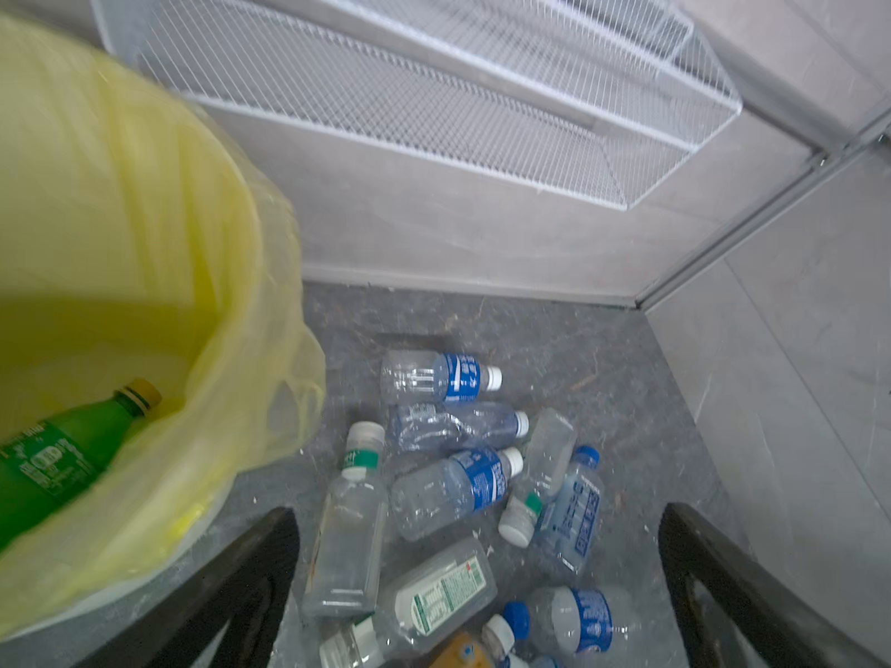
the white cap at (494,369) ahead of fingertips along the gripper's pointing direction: 37.9 cm
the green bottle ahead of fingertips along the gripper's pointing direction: 9.0 cm
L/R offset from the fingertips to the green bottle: 23.6 cm to the left
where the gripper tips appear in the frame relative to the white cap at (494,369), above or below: below
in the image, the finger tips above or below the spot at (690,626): above
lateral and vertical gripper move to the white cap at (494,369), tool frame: 2.4 cm to the right; 21.1 cm down
